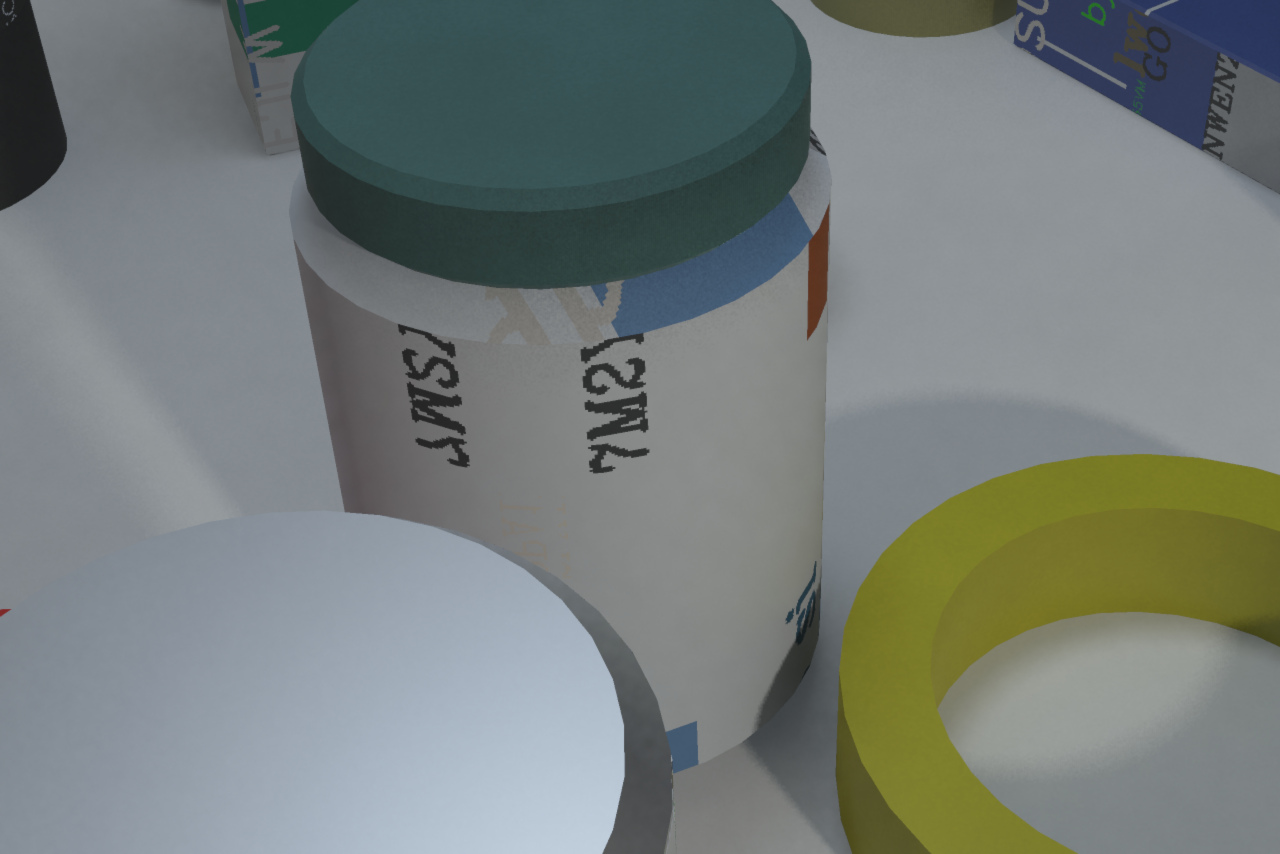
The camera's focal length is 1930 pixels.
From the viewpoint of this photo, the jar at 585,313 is 9.6 in away.
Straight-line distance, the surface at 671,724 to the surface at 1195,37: 8.8 in.
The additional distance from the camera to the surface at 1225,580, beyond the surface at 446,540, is 5.2 in.
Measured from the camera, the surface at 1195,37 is 16.9 in away.
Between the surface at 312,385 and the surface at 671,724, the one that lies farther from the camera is the surface at 312,385.
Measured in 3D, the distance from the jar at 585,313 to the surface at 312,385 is 6.2 in.
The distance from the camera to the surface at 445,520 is 10.6 in.
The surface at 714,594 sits 11.0 in from the camera.
